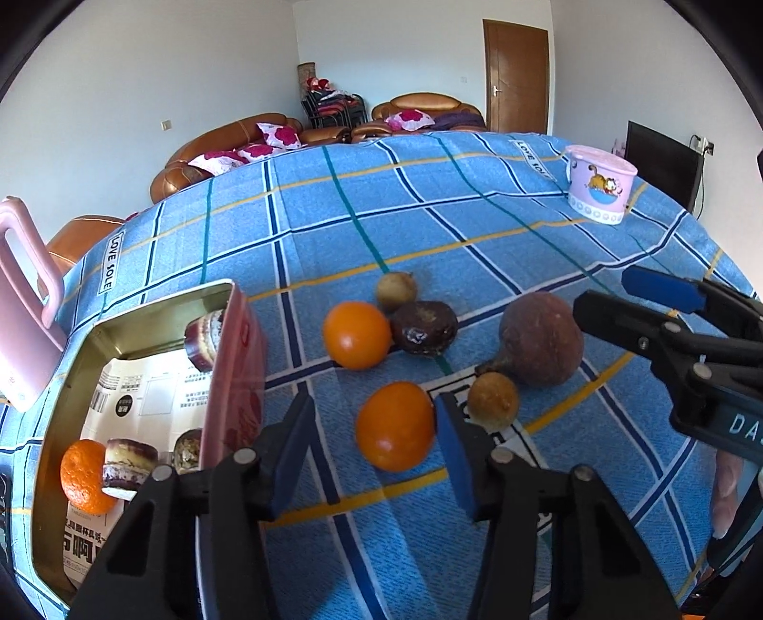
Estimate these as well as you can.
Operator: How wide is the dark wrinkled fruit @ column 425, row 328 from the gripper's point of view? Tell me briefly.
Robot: Probably around 3.5 cm.
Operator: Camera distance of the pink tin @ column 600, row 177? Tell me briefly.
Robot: That's 23.0 cm.
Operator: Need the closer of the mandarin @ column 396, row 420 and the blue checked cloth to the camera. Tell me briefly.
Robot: It looks like the mandarin is nearer.
